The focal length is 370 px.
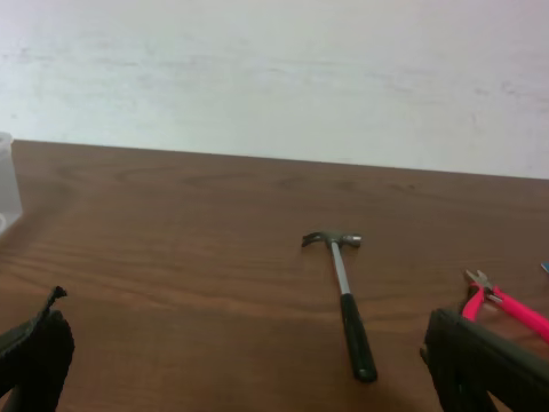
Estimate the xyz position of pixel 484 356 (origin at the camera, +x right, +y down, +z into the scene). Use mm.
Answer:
(42, 30, 77)

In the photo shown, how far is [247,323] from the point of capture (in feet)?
1.040

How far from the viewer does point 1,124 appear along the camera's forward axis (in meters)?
0.605

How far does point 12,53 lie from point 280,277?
1.805 feet

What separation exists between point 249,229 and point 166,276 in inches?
4.70

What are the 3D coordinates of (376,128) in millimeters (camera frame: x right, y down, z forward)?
(158, -120, 592)

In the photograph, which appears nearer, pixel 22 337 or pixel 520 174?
pixel 22 337

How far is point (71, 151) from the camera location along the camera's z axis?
58.8cm

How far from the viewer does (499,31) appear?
52.0cm

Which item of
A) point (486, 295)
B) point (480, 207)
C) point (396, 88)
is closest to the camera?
point (486, 295)

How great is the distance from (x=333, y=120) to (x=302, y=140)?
0.185 feet

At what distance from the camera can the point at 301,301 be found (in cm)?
34.4

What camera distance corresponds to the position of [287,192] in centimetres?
52.1

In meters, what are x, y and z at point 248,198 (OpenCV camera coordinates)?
(-0.036, -0.010, 0.501)

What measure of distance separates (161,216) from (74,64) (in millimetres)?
311

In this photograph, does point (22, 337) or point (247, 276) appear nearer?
point (22, 337)

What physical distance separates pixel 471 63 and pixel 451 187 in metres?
0.176

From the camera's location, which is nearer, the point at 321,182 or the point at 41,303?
the point at 41,303

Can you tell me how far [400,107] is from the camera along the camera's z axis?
0.574 meters

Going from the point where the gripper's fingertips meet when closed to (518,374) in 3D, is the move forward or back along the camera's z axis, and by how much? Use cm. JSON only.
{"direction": "back", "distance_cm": 2.5}

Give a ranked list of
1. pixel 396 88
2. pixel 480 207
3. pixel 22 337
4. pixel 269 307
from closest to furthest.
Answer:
pixel 22 337
pixel 269 307
pixel 480 207
pixel 396 88

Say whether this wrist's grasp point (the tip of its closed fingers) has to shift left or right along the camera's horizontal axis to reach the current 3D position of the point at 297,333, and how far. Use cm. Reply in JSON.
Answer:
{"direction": "right", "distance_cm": 2.7}

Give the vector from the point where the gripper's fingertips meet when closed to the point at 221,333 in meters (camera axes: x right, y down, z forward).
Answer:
(-0.036, 0.071, 0.210)

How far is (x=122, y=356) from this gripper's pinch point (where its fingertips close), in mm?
227

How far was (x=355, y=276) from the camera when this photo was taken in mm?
381

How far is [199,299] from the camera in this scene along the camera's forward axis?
0.335 meters

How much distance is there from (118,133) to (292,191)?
12.47 inches
